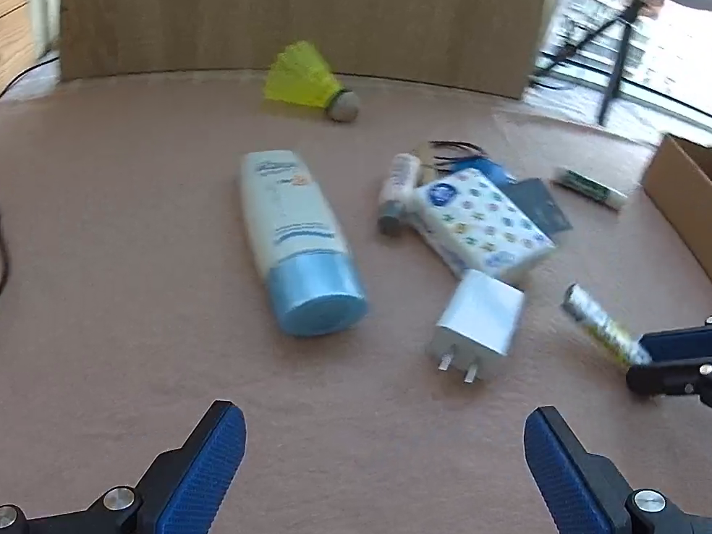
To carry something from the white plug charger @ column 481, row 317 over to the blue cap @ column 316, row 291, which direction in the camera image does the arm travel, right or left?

Left.

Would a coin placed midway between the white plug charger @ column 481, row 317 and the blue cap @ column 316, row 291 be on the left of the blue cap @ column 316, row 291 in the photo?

No.

